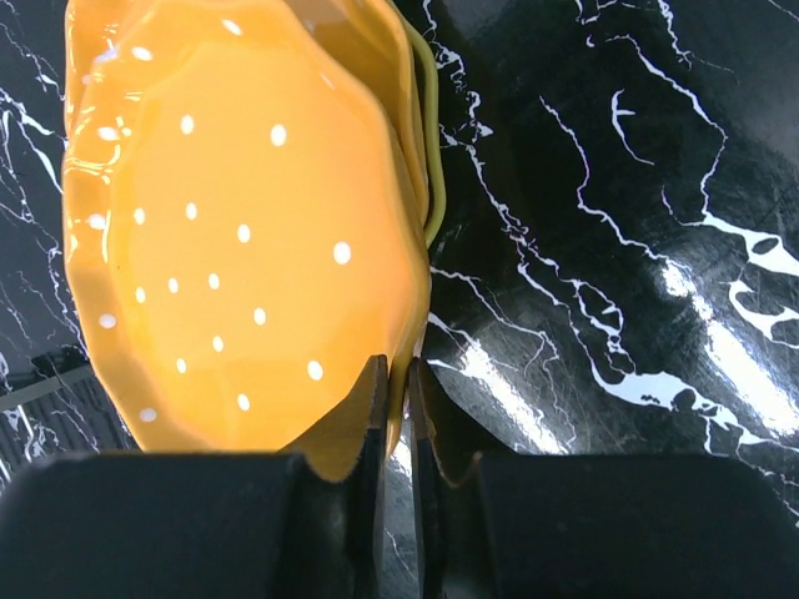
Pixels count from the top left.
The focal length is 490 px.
Operator: Depth estimate for the yellow plate at x=247, y=256, please. Tell me briefly.
Robot: That's 19.1 cm.
Operator: sideways move needed to align with the yellow plate at x=247, y=256? Tell me briefly.
Robot: 5.9 cm left, roughly.
